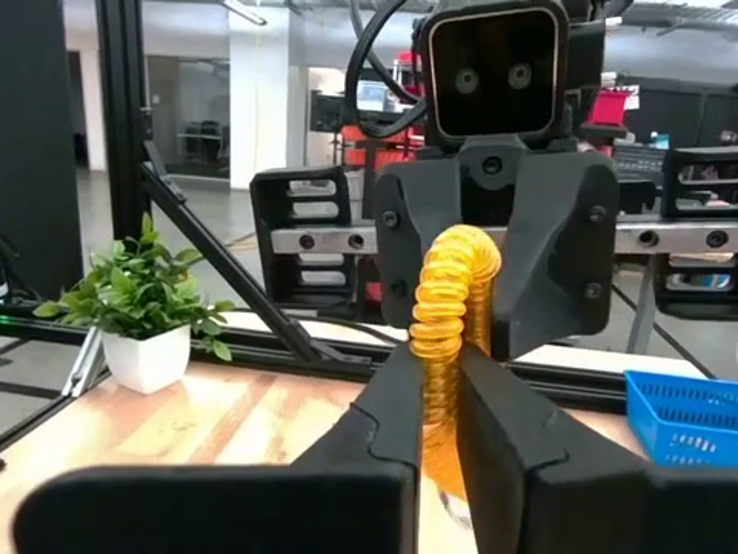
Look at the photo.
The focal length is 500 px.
Prompt: Determine whether the point at (x=122, y=166) or the point at (x=501, y=520) is closer to the camera. Tell me briefly.
Response: I'd say the point at (x=501, y=520).

Prompt: how far the point at (x=698, y=330) from the point at (x=282, y=253)
A rough figure will do. Tell me briefly.
Response: Roughly 366 cm in a straight line.

Prompt: is the point at (x=535, y=445) more distant from the lens than the point at (x=282, y=253)
Write 1 for yes and 0 for no.
Response: 0

Prompt: what depth is the point at (x=698, y=330) at
A rough figure will do. Tell me briefly.
Response: About 312 cm.

Prompt: Can you tell how far the point at (x=228, y=233) is from the camera? A rough figure will do. Tell me briefly.
Response: About 378 cm.

Prompt: From this vantage point, how far off is the point at (x=185, y=266)? A rough figure will do. Tell me briefly.
Response: Somewhere near 56 cm.

